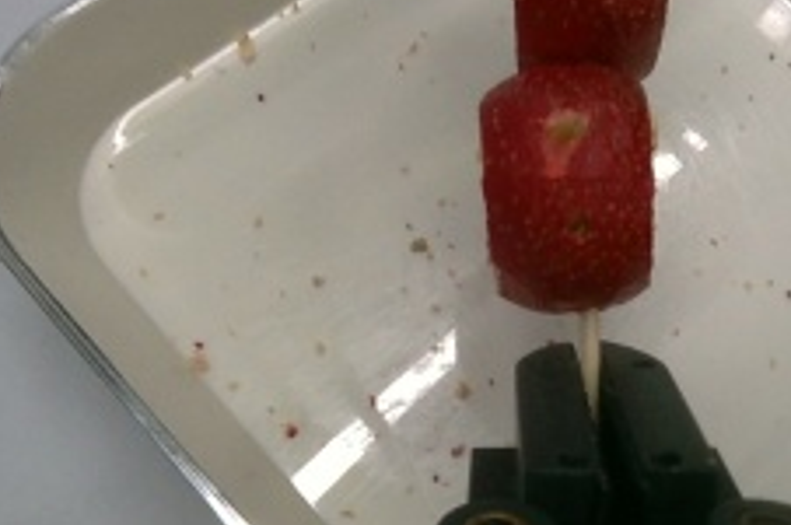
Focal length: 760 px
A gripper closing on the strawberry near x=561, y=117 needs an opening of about 19 millimeters.
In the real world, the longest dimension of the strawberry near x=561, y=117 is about 27 millimeters.
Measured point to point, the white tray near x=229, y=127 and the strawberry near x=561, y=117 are 78 millimeters apart.
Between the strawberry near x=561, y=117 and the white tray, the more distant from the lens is the white tray.
